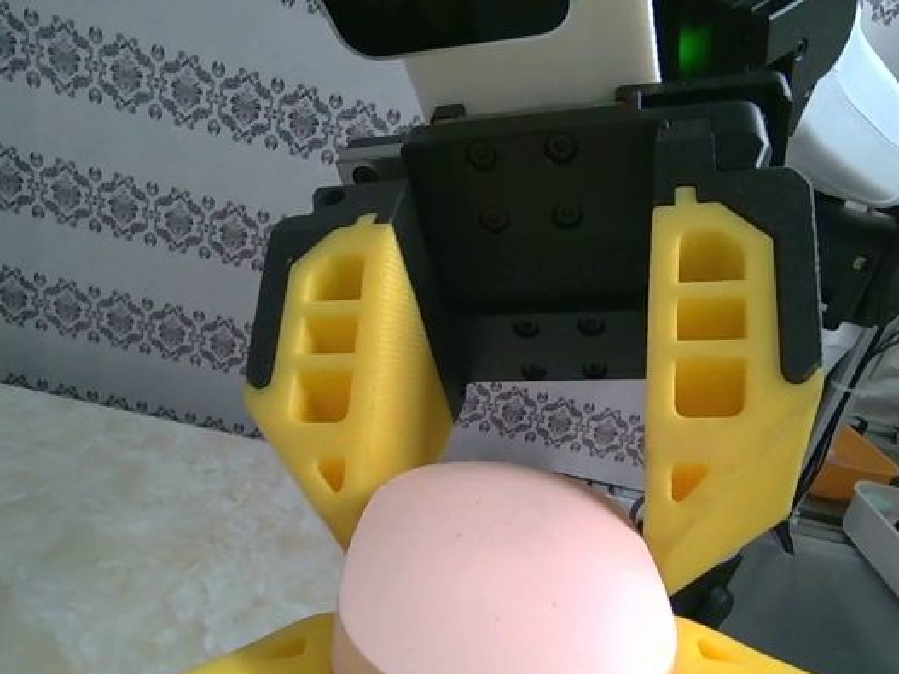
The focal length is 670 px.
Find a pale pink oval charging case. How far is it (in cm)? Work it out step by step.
Pixel: (505, 640)
Opposite edges: (335, 640), (674, 640)
Span in pixels = 674 - 335 = 339 px
True span ≈ 3.9 cm
Distance from the camera = focal length × true span / span in pixels = 670 × 3.9 / 339 = 7.7 cm
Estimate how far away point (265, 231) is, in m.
0.735
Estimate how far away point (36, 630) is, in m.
0.469
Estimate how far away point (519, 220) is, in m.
0.147
